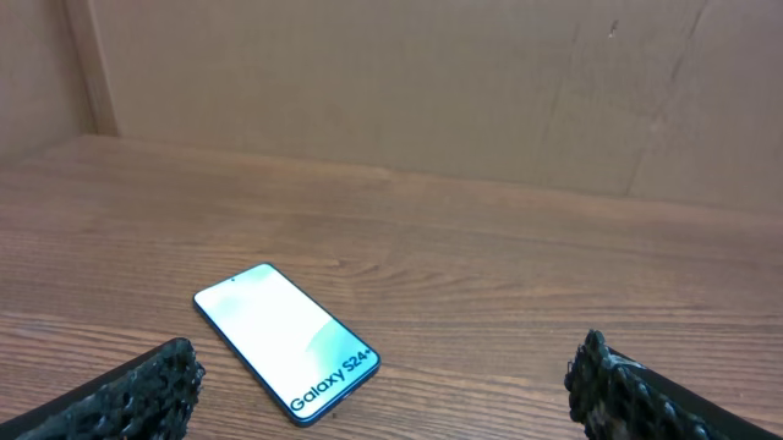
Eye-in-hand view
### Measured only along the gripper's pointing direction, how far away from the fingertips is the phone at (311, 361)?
Roughly 0.141 meters

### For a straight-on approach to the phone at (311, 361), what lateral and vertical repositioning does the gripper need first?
0.058 meters to the left and 0.145 meters down

